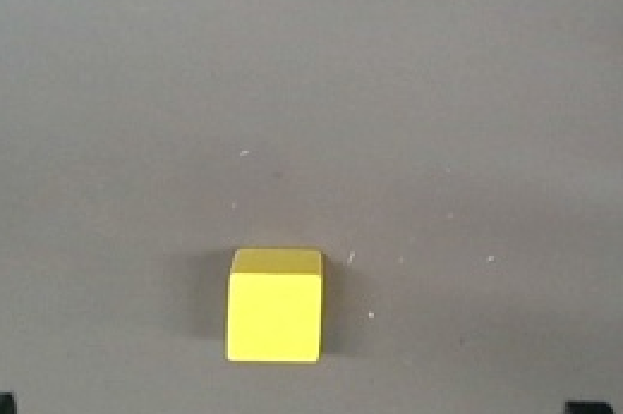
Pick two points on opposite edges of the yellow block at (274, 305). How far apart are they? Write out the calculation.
Physical size ≈ 5.1 cm
Edge pixels: (226, 305), (322, 305)
Apparent size = 322 − 226 = 96 px
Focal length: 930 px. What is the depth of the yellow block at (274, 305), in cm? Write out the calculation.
Distance = focal length × physical size / apparent size = 930 × 5.1 / 96 = 49.4 cm
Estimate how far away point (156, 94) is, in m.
0.529
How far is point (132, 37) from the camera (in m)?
0.526
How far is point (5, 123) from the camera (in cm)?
53.0
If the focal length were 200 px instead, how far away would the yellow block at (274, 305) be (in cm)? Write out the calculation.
Distance = focal length × physical size / apparent size = 200 × 5.1 / 96 = 10.6 cm
